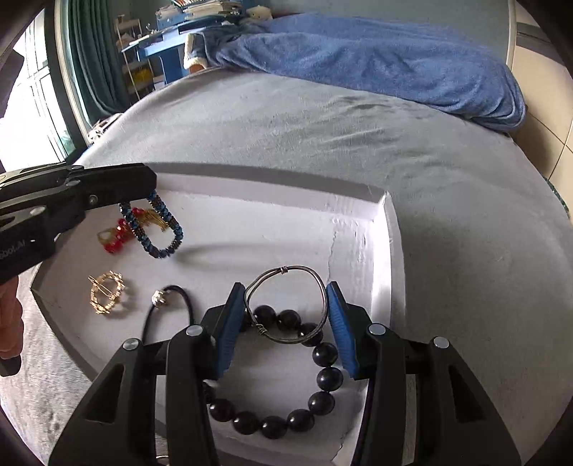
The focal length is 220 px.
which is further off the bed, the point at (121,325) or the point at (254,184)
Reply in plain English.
Of the point at (121,325) and the point at (254,184), the point at (254,184) is higher.

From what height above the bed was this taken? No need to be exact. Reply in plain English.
The lens's height over the bed is 6 inches.

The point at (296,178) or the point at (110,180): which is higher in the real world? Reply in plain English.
The one that's higher is the point at (110,180).

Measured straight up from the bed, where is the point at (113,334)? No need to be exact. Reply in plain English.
The point at (113,334) is 0 inches above the bed.

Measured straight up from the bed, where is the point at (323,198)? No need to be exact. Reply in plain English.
Measured up from the bed, the point at (323,198) is at 1 inch.

